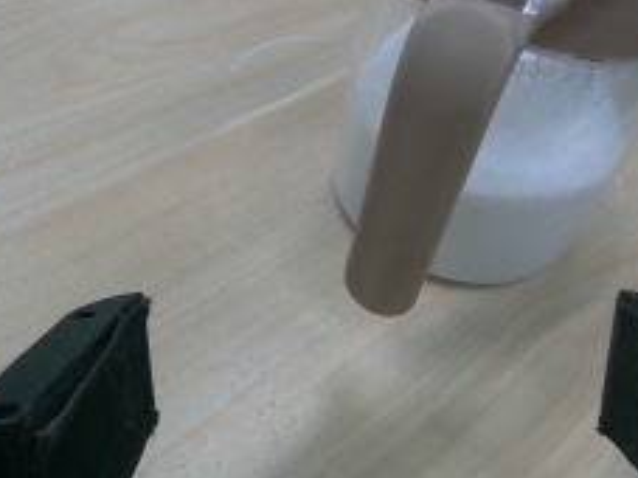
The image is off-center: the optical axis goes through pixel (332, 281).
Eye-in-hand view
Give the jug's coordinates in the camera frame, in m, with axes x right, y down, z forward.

[0.031, -0.040, 0.099]

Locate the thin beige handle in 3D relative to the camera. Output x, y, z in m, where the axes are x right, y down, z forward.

[0.022, -0.040, 0.097]

